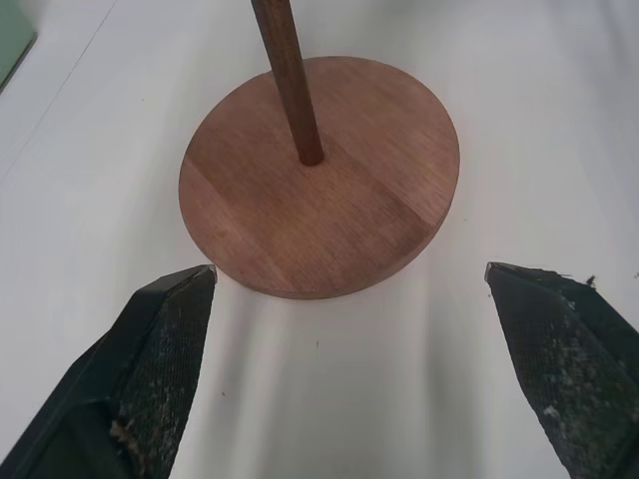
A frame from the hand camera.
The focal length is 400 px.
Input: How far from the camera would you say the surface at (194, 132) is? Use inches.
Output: 9.2 inches
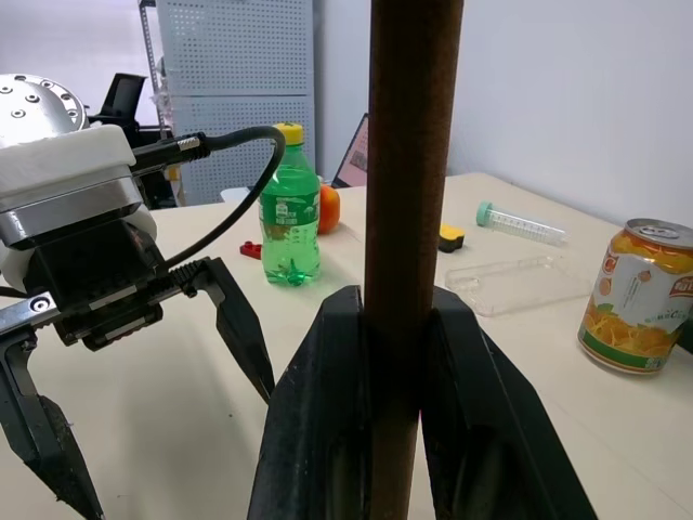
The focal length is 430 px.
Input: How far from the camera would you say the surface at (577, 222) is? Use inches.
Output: 25.5 inches
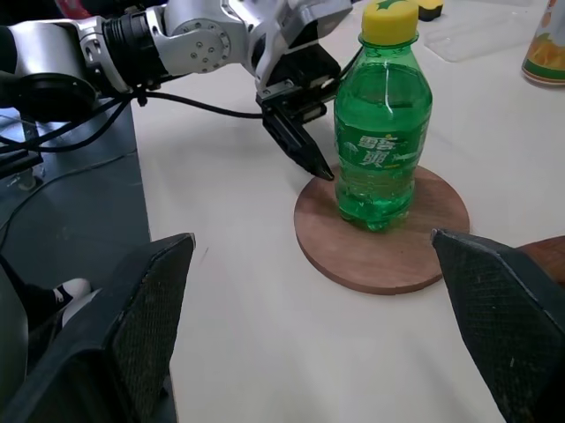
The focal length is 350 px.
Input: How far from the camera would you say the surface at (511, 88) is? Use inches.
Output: 16.2 inches
